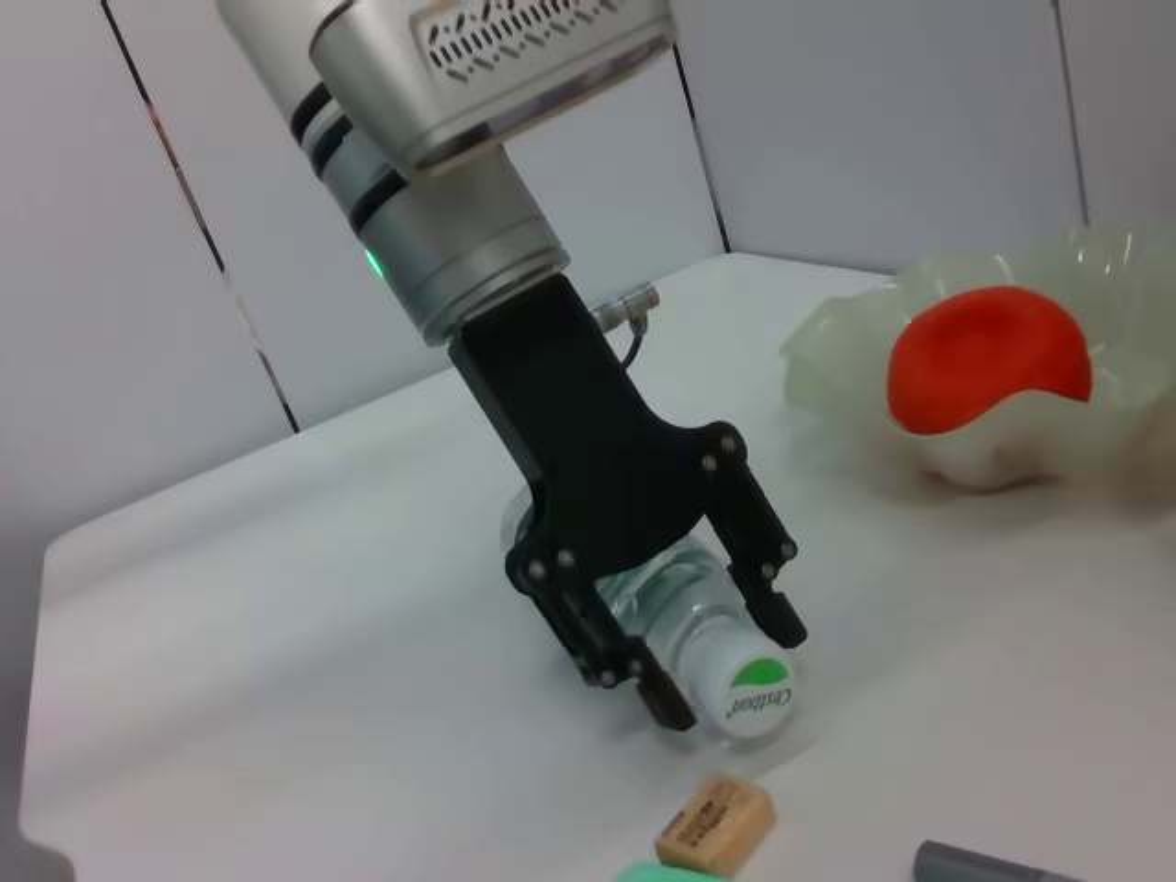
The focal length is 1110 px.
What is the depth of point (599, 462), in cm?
35.0
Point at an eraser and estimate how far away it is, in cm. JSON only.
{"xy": [712, 836], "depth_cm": 32.9}
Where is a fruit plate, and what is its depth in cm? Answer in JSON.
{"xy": [1112, 280], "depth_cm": 56.9}
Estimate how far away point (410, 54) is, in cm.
28.3
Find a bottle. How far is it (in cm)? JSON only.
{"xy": [680, 601], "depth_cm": 38.0}
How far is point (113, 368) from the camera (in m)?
0.842
